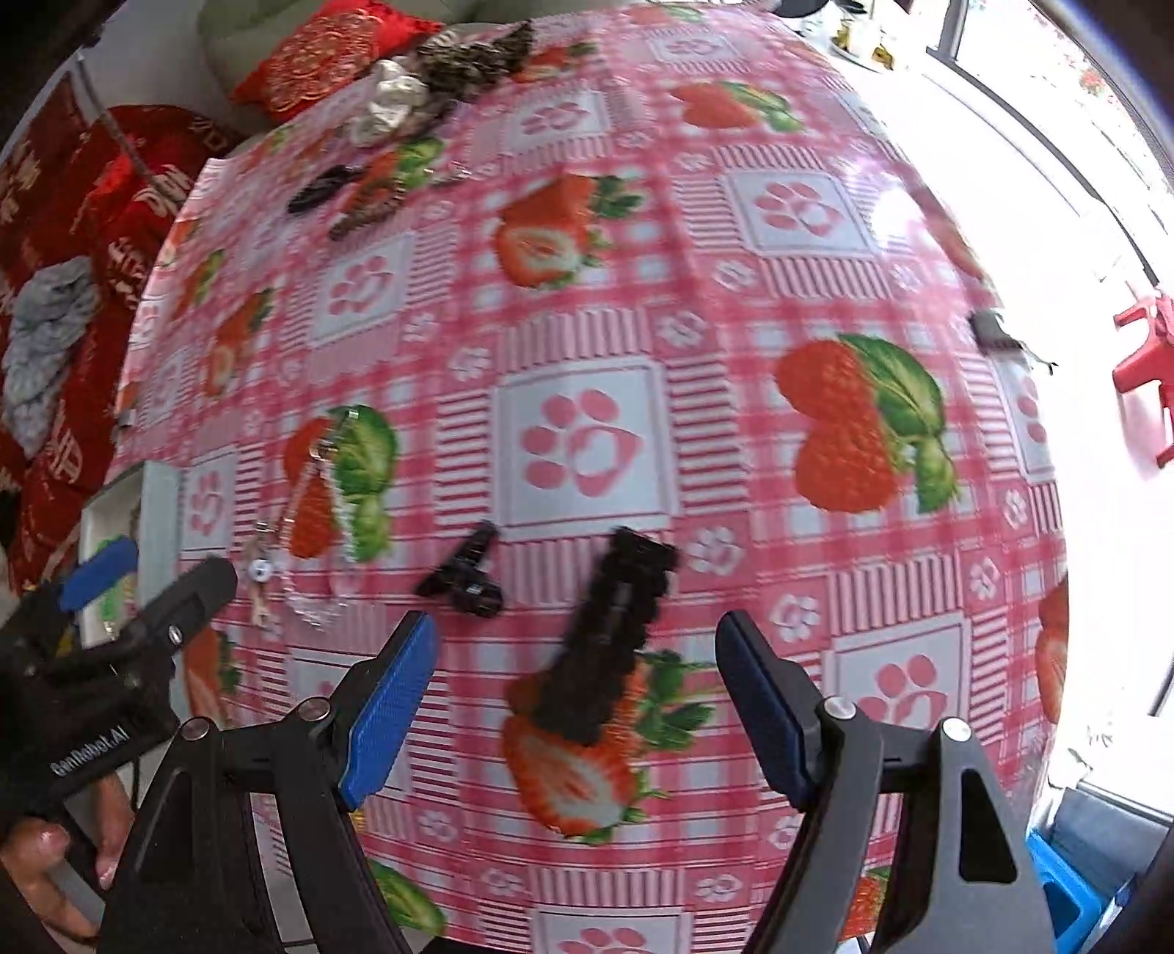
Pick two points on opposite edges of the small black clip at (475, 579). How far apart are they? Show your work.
Real span: about 2.8 cm
Edges: (451, 555), (503, 607)
Span in pixels = sqrt((503 - 451)^2 + (607 - 555)^2) = 74 px
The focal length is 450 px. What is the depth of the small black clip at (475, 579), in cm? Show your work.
Distance = focal length * real span / span in pixels = 450 * 2.8 / 74 = 17.0 cm
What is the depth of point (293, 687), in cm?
19.2
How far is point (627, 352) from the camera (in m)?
0.185
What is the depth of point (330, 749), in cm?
6.5
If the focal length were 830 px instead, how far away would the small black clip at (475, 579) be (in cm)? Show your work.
Distance = focal length * real span / span in pixels = 830 * 2.8 / 74 = 31.4 cm
